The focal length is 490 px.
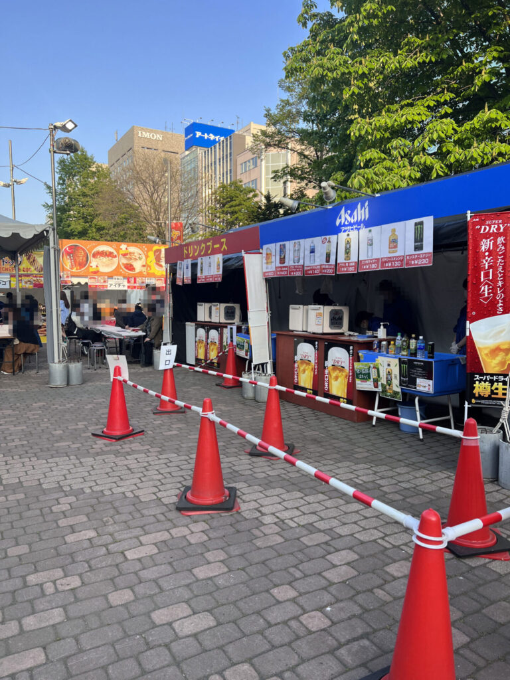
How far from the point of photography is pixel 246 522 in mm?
4168

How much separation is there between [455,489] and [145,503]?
2.72 metres

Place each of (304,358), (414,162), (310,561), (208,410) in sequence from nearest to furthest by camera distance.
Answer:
(310,561) < (208,410) < (304,358) < (414,162)

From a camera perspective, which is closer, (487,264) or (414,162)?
(487,264)

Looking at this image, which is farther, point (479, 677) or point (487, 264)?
point (487, 264)

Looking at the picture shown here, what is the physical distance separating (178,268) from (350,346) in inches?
260

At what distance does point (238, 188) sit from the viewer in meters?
33.3

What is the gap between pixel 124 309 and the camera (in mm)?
16953

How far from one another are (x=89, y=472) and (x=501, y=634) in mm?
4159

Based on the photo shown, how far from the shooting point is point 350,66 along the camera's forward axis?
42.8 feet

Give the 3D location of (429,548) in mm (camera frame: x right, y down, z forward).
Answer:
(732, 878, 2053)

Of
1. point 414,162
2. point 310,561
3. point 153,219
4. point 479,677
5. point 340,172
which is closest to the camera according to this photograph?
point 479,677

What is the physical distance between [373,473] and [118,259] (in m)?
18.7

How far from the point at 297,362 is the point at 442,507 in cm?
457

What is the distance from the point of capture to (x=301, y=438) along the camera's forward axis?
263 inches

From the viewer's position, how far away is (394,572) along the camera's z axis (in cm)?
339

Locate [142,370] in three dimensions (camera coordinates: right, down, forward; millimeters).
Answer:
(-3040, 816, 13195)

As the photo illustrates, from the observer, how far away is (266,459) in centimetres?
586

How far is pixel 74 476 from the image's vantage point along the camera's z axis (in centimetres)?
527

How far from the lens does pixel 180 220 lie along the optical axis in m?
42.1

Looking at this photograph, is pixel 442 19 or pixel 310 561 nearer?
pixel 310 561

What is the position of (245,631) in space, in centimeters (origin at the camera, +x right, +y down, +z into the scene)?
(-5, 166, 278)

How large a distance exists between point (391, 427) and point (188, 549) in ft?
14.3
